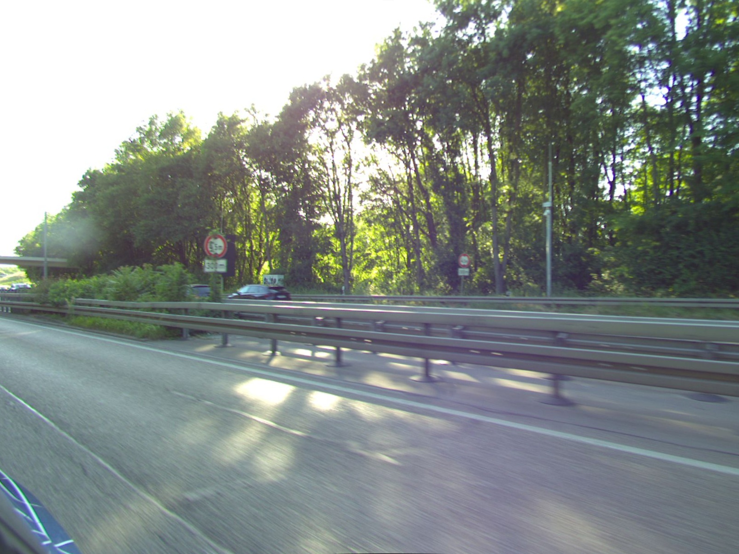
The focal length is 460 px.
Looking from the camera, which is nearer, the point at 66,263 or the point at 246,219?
the point at 246,219

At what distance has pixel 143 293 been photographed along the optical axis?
16784mm

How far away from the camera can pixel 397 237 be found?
37.9m

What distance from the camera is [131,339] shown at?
13.0 meters

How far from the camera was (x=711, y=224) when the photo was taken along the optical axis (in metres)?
18.6

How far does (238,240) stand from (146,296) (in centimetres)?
3067

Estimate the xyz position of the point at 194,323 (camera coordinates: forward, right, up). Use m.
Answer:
(11.36, -4.21, -1.09)

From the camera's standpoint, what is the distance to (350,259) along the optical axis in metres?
37.1

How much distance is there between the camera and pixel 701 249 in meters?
18.4

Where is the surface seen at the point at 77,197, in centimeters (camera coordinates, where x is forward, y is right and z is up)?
(6338, -3884, 1037)

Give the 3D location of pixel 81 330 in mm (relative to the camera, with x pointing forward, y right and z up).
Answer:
(16143, -9743, -1769)

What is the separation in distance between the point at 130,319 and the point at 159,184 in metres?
35.2

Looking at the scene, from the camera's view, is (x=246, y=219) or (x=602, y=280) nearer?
(x=602, y=280)

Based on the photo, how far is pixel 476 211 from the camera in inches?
1402

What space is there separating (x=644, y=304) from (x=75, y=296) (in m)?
22.8

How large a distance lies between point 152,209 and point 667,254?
4200 cm

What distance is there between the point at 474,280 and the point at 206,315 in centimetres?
1963

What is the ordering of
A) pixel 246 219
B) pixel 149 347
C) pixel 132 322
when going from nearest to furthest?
pixel 149 347 → pixel 132 322 → pixel 246 219

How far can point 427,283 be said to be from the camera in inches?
1376

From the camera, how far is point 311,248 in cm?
4250

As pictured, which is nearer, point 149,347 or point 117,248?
point 149,347

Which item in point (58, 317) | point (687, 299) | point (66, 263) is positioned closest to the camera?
point (687, 299)

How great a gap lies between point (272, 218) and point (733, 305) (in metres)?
36.2
